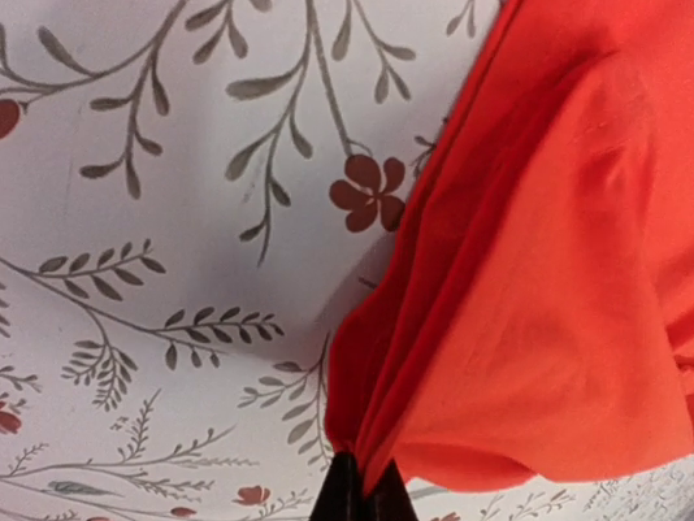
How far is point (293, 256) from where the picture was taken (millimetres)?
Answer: Roughly 96 millimetres.
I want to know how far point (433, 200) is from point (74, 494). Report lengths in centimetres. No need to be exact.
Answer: Roughly 14 centimetres.
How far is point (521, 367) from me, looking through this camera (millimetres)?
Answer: Roughly 123 millimetres.
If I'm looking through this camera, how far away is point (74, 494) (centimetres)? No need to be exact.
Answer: Roughly 11 centimetres.
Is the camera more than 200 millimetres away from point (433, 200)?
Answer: No.
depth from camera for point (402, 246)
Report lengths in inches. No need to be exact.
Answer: Roughly 4 inches.
